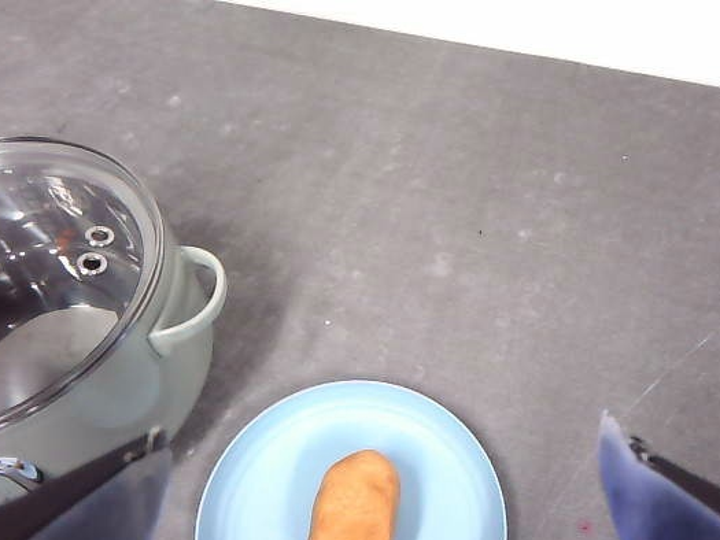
right or left: where does the lid have to go to get to the orange-brown potato? Answer in JSON. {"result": "right"}
with the orange-brown potato as reference, is the lid up or down in the image
Answer in JSON. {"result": "up"}
